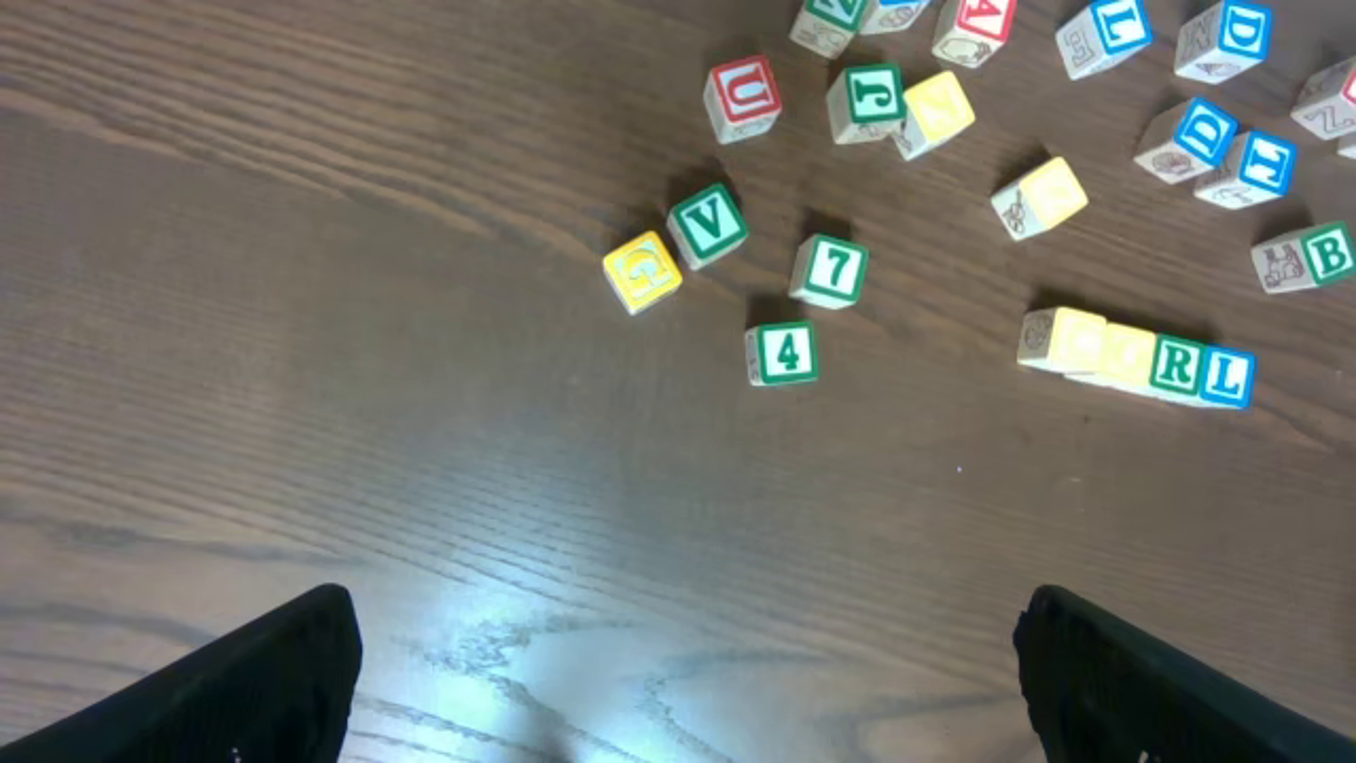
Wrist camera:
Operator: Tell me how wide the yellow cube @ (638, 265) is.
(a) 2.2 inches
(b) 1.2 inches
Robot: b
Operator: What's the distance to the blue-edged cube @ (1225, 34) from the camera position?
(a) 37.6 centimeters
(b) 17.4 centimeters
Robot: a
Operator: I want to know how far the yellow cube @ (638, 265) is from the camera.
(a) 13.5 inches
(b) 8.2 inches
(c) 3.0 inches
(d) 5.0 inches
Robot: a
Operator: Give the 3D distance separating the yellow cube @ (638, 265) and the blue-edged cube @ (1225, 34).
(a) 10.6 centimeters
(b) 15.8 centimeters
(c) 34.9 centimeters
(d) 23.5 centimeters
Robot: c
